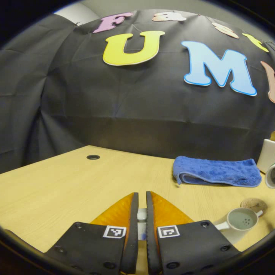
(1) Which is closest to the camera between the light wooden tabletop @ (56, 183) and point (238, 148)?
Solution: light wooden tabletop @ (56, 183)
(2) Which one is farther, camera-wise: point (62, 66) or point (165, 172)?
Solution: point (62, 66)
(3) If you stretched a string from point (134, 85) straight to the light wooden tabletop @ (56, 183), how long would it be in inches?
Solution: 22.4
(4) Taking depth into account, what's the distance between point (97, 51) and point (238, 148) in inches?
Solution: 39.8
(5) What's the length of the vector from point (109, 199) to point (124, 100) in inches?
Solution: 19.9
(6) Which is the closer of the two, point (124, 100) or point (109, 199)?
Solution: point (109, 199)
